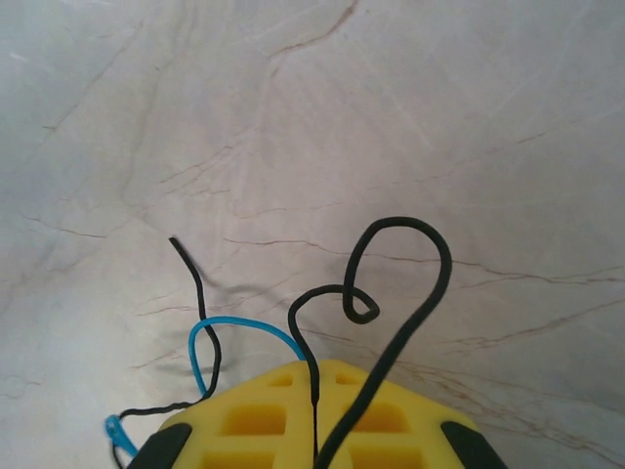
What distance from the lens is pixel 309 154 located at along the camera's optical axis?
0.324ft

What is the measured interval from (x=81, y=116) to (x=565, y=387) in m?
0.169

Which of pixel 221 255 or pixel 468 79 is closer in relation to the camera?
pixel 468 79

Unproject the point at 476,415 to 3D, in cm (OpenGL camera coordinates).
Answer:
(3.8, -4.0, -8.5)

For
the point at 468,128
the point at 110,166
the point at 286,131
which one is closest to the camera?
the point at 468,128

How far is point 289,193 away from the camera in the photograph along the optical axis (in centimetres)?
10.3

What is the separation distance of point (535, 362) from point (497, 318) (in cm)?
1.1

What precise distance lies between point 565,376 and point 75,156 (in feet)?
0.549

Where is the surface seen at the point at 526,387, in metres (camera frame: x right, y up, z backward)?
(0.046, -0.032, -0.080)

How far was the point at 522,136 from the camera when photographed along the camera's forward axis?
7.6 cm

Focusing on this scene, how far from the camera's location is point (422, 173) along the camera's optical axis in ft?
0.282

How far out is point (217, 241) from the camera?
4.56 inches

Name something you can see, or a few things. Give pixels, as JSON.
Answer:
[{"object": "black strand", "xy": [402, 222]}]

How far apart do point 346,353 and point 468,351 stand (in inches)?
1.17

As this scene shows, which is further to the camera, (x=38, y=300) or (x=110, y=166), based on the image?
(x=38, y=300)

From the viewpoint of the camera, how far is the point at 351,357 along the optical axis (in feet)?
0.322

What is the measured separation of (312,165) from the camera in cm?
9.9

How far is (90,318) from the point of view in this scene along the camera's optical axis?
0.150 metres
